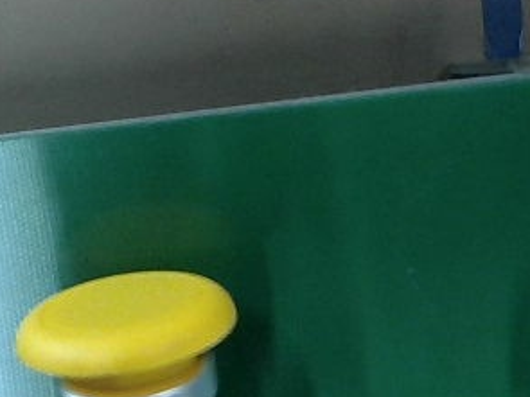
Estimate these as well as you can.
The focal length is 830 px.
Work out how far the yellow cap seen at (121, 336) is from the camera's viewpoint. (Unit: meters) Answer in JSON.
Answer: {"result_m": 0.143}
